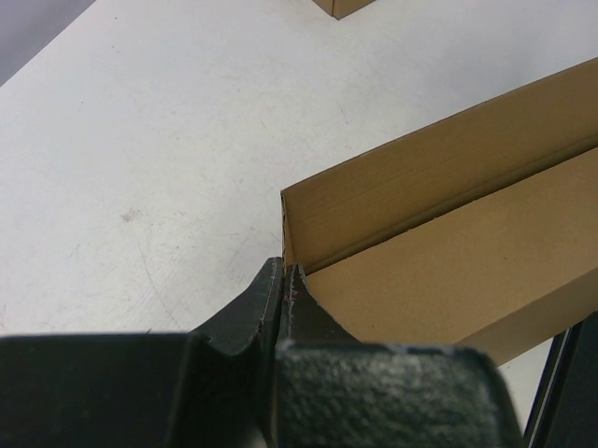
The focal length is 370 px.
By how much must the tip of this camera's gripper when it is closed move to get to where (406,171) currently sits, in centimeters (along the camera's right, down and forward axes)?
(5.5, -4.3, 1.9)

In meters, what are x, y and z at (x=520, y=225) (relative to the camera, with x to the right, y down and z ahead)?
(0.121, -0.002, 0.197)

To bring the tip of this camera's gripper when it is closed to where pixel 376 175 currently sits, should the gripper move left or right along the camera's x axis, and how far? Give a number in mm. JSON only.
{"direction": "right", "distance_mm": 40}

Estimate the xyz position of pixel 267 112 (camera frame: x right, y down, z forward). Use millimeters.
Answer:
(-36, -141, 448)

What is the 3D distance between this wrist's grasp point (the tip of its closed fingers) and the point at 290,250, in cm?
1.3

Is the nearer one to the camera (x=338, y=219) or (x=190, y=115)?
(x=338, y=219)

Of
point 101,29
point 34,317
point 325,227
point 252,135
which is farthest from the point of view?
point 101,29

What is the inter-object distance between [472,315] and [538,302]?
41 mm

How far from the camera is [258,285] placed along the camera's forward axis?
0.372 ft

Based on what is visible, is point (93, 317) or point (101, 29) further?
point (101, 29)

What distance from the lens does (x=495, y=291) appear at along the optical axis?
18.2 cm

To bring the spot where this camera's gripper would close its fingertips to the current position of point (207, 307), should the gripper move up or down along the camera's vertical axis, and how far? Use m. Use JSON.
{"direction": "down", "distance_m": 0.061}

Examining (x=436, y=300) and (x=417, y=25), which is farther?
(x=417, y=25)

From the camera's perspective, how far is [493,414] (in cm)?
3.0

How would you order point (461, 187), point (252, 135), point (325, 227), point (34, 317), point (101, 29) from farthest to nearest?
point (101, 29) > point (252, 135) > point (34, 317) > point (461, 187) > point (325, 227)

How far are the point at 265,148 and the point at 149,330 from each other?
0.232 meters

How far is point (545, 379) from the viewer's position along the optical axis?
0.341 m

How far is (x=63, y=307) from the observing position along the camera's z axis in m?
0.362

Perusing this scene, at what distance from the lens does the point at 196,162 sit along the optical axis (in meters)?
0.422

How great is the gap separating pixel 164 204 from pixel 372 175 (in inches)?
11.83

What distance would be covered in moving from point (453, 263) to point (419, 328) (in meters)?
0.040

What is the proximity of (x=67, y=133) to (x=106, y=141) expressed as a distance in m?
0.050

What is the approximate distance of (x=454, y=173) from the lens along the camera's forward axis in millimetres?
183

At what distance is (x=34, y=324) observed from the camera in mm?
356

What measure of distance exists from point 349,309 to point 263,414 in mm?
113

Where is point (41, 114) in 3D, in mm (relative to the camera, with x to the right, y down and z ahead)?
(-313, -140, 445)

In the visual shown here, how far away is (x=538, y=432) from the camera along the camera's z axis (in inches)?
12.73
